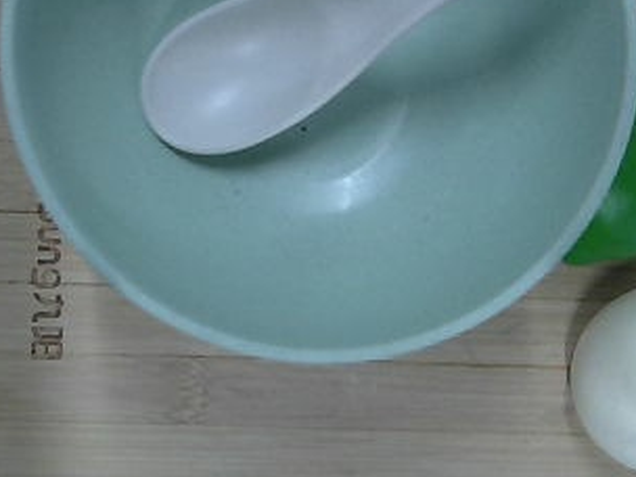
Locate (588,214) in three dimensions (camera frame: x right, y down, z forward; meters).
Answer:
(0.057, -0.005, 0.205)

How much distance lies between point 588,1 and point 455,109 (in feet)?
0.16

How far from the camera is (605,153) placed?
0.678ft

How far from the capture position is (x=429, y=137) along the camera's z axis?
0.26m

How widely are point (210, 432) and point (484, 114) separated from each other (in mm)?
140

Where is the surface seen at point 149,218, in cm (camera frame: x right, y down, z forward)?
(-4.0, -0.5, 22.8)

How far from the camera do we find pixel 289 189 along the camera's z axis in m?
0.26

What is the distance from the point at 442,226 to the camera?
0.24 meters

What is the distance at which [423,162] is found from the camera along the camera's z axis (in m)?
0.25

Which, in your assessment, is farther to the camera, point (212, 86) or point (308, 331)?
point (212, 86)

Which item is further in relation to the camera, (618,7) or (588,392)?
(588,392)

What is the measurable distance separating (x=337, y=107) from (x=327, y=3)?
33mm

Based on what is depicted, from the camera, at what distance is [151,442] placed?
31.4cm

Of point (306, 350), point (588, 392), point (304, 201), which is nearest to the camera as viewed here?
point (306, 350)

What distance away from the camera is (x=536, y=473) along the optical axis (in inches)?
12.82

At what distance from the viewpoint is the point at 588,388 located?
30.7cm

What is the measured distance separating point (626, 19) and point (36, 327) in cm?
20.0

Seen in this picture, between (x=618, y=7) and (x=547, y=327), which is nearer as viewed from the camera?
(x=618, y=7)

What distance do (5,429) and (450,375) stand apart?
144 millimetres

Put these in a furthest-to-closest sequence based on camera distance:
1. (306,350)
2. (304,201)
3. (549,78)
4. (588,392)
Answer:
(588,392), (304,201), (549,78), (306,350)

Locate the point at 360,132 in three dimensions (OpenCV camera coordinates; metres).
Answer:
(0.012, -0.028, 0.259)

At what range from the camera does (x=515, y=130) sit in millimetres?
238

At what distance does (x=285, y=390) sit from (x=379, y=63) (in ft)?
0.38
